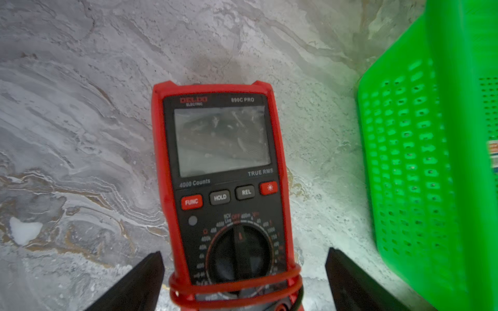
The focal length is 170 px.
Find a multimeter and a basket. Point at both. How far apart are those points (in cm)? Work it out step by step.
Multimeter: at (222, 170), depth ~ 10.3 cm
Basket: at (428, 89), depth ~ 10.2 cm
Gap in the image plane ~ 12.9 cm
Depth gap = 10.3 - 10.2 = 0.1 cm
Distance = sqrt(gap in the image plane**2 + depth gap**2) = sqrt(12.9**2 + 0.1**2) = 12.9 cm
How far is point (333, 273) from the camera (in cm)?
8.9
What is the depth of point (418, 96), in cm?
10.9
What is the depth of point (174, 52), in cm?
15.4
